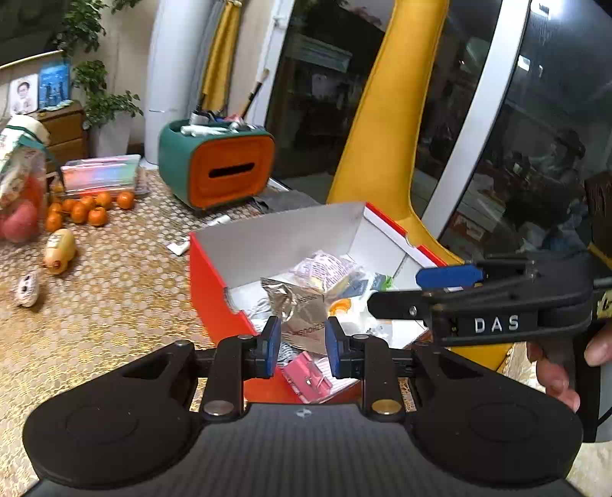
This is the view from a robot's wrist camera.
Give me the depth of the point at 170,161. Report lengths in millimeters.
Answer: 438 millimeters
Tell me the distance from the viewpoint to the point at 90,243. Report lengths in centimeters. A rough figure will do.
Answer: 36 centimeters
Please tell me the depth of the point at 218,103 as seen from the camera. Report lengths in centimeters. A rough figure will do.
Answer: 135 centimeters
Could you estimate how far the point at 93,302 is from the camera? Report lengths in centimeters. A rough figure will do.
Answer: 29 centimeters
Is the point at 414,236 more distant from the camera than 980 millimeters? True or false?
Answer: False
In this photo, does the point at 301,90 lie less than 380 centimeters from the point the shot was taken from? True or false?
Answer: True
